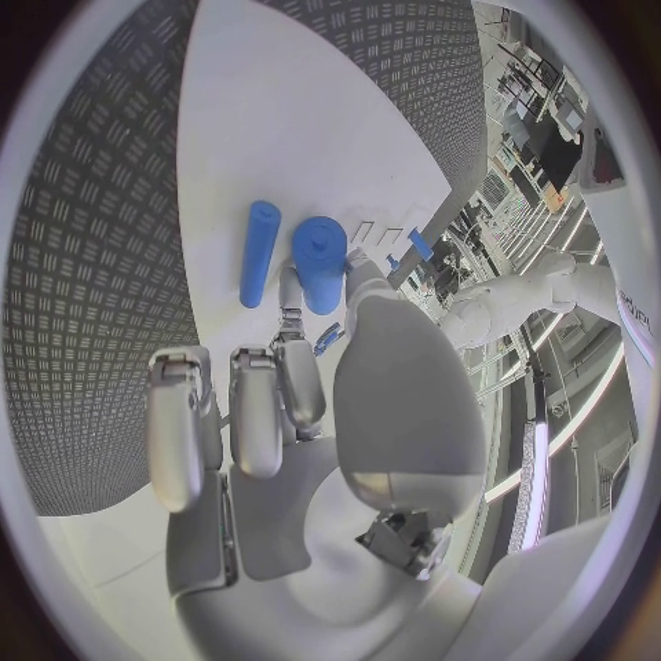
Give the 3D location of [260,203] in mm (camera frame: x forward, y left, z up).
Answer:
(73, 29, 46)

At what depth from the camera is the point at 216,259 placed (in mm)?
86

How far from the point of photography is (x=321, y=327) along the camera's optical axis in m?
0.328

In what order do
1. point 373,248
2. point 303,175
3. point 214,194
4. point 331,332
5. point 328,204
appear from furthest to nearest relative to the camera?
point 331,332, point 373,248, point 328,204, point 303,175, point 214,194

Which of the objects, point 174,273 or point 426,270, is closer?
point 174,273

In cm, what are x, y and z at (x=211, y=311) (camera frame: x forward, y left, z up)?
(11.1, 7.6, 1.0)

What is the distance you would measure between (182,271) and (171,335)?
43 millimetres

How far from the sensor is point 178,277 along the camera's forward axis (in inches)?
3.01

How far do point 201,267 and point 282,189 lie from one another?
2.10 inches

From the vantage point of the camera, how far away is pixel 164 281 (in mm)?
71

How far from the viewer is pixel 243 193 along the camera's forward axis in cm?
6.9

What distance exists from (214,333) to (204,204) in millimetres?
89

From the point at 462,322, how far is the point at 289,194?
419mm

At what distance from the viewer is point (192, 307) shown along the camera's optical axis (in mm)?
97

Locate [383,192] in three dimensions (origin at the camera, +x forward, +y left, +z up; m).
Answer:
(0.136, -0.050, 0.093)

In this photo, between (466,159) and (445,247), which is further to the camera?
(445,247)

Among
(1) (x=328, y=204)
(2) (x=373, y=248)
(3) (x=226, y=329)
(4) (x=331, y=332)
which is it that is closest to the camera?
(1) (x=328, y=204)

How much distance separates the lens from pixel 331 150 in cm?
7.9

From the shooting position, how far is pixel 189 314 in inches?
3.88

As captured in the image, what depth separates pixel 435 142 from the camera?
12.8 cm

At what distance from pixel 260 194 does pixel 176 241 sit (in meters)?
0.043

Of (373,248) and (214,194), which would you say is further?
(373,248)

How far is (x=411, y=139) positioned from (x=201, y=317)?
18.5 centimetres
